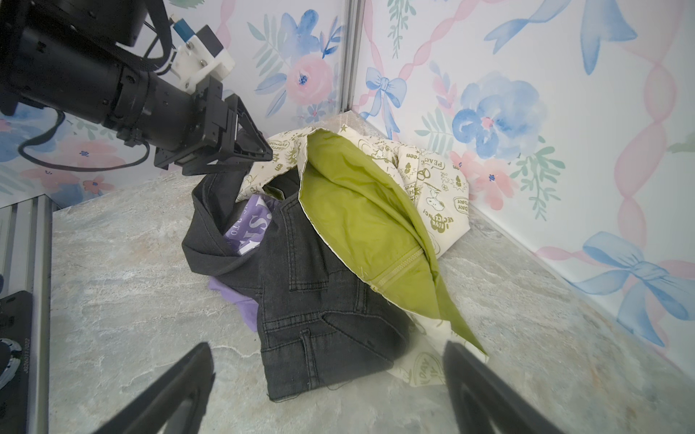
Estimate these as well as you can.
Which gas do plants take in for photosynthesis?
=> Carbon dioxide
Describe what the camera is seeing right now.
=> A rumpled pile of fabric sits on a grey, stone-patterned surface, with dark denim-like cloth, a yellow-green piece and some cream printed material. A black gripper mechanism reaches in from the upper left, and two blurry dark fingers show at the bottom edge. The panels behind are white with pastel flowers, ribbons and bows.
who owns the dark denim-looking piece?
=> Can't tell from a photo.
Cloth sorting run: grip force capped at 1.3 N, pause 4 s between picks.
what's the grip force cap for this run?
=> 1.3 N
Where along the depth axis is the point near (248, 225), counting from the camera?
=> 0.389 meters, roughly.
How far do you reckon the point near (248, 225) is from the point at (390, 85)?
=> Close to 0.474 meters.
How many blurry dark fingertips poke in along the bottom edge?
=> There are two blurry dark fingertips at the bottom.
